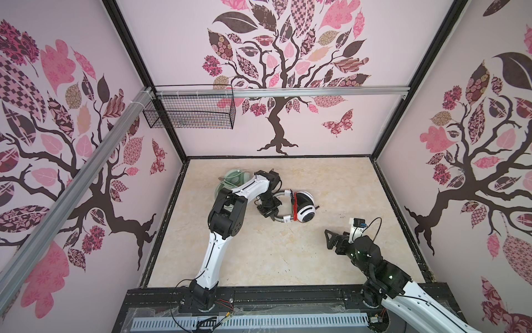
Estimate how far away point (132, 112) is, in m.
0.765
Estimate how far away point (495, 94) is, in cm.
60.4
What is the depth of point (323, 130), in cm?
115.3
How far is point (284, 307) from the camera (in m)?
0.744
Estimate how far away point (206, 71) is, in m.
0.875
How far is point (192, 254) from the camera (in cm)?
87.1
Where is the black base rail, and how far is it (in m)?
(146, 300), 0.768 m
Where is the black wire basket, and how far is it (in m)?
(219, 112), 0.810 m
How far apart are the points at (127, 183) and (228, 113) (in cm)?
47.6
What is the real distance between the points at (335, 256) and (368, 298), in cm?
21.1
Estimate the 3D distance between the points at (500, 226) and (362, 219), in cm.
37.7
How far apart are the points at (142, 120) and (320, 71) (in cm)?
79.4
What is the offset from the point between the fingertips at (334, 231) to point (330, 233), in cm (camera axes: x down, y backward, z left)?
-1.4, 6.9, 3.6
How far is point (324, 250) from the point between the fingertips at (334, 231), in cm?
12.0
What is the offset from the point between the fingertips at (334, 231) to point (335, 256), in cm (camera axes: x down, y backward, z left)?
11.9, -4.2, -1.7
